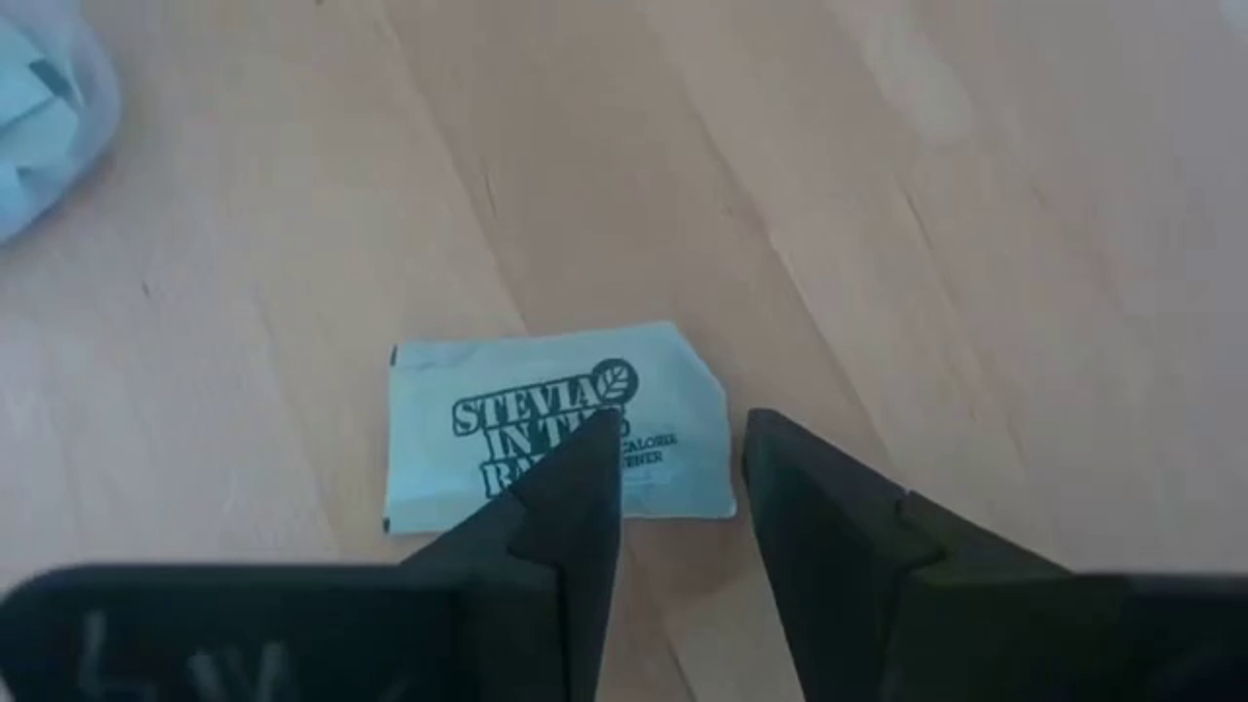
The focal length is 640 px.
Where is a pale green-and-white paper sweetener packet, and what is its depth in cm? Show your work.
Position in the image: (492, 398)
Opposite edges: (390, 434), (725, 418)
Size in pixels = √((725 - 390)² + (434 - 418)²) = 335 px
Physical size ≈ 5.7 cm
Distance = focal length × physical size / size in pixels = 640 × 5.7 / 335 = 10.9 cm
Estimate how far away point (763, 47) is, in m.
0.117
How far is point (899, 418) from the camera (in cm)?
10.2
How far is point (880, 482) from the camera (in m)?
0.077
